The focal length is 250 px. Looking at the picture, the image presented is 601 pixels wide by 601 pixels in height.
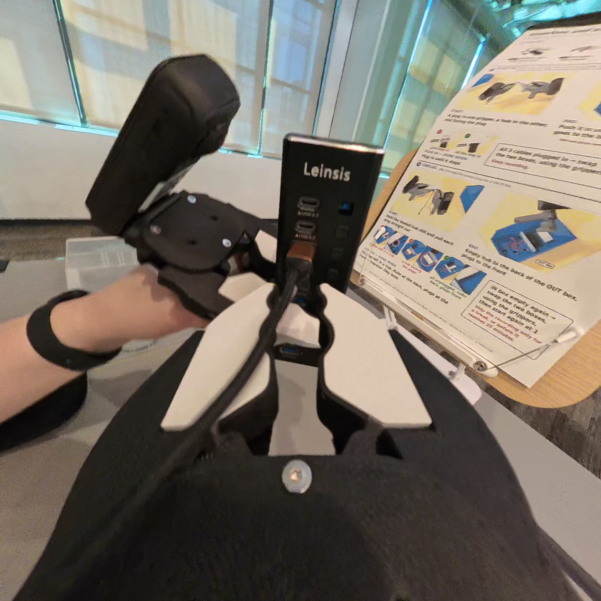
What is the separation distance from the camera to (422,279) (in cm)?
35.5

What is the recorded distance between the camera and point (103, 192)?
0.14 metres

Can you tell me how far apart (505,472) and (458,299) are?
1.028ft

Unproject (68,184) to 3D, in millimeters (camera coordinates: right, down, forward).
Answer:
(-1897, -949, 2059)

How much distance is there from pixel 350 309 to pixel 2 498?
0.35m

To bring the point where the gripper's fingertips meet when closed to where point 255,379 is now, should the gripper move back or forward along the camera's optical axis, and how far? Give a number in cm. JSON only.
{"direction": "back", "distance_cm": 6.9}

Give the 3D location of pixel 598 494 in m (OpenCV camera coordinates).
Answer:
(0.399, 0.260, 0.337)

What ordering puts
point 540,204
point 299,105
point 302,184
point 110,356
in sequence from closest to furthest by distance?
1. point 302,184
2. point 110,356
3. point 540,204
4. point 299,105

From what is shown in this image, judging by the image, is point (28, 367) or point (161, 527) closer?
point (161, 527)

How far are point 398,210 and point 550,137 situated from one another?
174 mm

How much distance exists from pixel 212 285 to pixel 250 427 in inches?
4.05

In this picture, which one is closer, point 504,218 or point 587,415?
point 504,218

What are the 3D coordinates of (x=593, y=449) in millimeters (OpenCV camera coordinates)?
(1498, 760, 1289)

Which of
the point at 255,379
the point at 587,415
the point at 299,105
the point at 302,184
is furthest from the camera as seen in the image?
the point at 299,105

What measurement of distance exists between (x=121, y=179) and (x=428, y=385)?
16.5 cm

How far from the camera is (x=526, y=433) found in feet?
1.30

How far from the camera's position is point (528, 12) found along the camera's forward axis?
9.295 feet

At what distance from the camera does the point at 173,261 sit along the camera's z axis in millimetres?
146

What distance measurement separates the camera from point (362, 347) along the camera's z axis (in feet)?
0.29

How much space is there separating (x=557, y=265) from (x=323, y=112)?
350.0cm

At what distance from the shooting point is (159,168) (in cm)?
12.1

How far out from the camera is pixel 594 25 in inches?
12.73

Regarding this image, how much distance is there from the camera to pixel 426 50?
3431mm

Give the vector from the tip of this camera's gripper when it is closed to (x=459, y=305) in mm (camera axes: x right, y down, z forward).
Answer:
(203, 13, 175)

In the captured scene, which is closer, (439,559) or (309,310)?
(439,559)

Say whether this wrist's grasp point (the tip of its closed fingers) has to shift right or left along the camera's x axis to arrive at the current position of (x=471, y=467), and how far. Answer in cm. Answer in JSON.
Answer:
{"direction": "right", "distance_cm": 3.9}

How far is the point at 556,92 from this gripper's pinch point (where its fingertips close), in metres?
0.41
